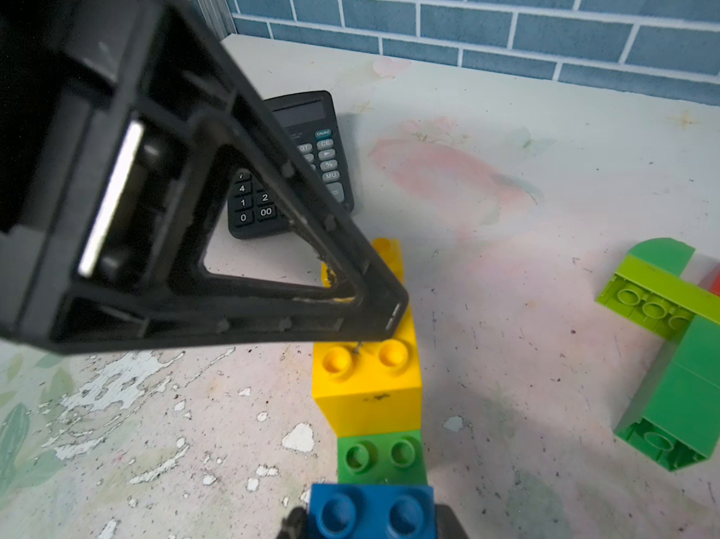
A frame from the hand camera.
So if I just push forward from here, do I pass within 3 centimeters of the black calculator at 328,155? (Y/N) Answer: N
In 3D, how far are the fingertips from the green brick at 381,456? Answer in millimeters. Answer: roughly 25 millimeters
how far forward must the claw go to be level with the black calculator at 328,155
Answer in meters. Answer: roughly 0.325 meters
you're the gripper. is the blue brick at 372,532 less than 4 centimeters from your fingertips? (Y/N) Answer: Y
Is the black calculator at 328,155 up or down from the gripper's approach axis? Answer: up
